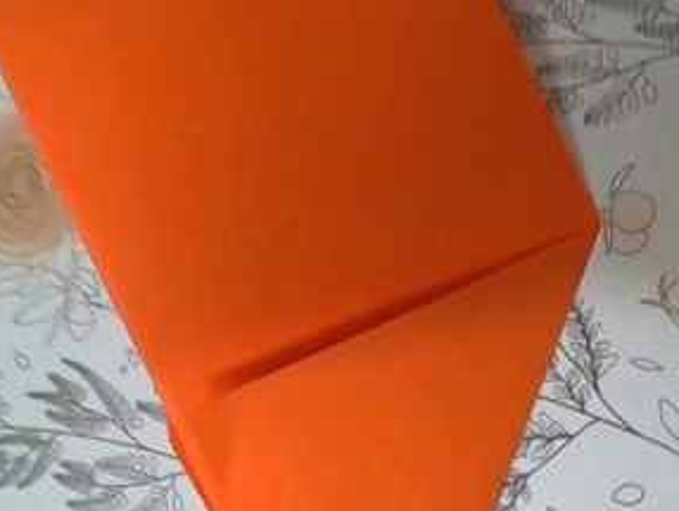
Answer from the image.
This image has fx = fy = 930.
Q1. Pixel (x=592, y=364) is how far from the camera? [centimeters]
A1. 18.8

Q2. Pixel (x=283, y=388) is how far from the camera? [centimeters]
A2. 19.1

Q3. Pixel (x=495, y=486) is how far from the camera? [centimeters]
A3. 19.4

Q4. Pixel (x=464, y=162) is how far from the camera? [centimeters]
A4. 19.2

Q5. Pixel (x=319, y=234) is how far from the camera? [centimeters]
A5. 19.2

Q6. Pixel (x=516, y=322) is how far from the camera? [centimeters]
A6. 19.1

